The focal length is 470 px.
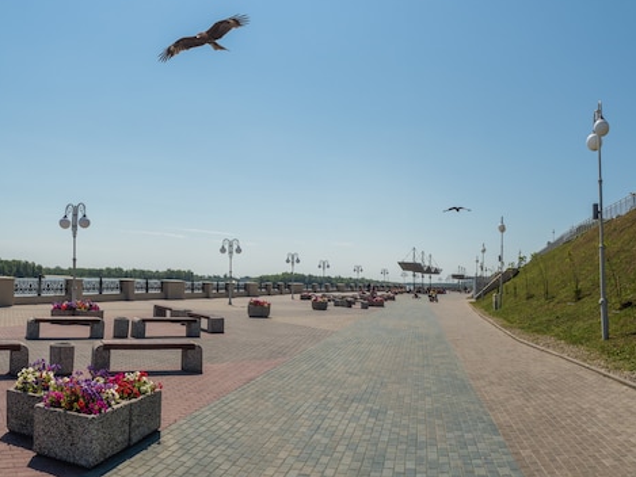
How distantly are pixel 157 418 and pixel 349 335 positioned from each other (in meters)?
11.7

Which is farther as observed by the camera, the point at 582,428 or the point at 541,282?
the point at 541,282

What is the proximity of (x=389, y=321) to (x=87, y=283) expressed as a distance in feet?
64.8

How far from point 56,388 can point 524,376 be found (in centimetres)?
936

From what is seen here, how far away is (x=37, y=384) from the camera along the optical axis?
5.71 m

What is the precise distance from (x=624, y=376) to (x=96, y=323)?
13.9 m

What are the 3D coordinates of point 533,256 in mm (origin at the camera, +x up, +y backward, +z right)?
(-1873, -48843, 21697)

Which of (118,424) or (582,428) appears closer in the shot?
(118,424)

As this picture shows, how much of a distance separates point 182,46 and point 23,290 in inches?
778

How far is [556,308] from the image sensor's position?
2091 cm

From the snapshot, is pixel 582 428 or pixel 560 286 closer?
pixel 582 428

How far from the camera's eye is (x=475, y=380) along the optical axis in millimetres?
10160

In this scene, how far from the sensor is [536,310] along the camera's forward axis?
73.8 ft

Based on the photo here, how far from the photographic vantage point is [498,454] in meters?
5.87

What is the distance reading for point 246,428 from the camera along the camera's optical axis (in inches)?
251

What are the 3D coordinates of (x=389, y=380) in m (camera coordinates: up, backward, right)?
(-2.96, -9.85, 1.48)

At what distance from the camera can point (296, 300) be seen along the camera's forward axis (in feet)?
138

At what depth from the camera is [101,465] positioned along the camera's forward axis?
489 cm

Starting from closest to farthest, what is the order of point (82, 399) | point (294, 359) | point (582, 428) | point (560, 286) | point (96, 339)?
point (82, 399), point (582, 428), point (294, 359), point (96, 339), point (560, 286)

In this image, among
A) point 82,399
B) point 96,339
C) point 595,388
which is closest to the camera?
point 82,399

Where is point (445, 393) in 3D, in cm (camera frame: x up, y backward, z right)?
(-290, -886, 235)

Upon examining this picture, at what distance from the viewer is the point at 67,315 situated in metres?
16.9

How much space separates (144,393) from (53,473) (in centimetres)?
139
